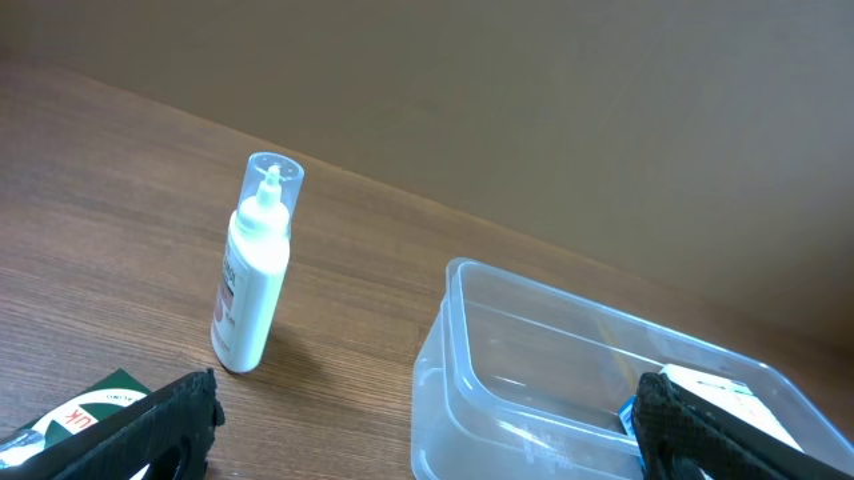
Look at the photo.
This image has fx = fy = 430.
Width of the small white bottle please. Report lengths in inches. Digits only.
1.3
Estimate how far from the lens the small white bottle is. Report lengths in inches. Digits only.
9.3
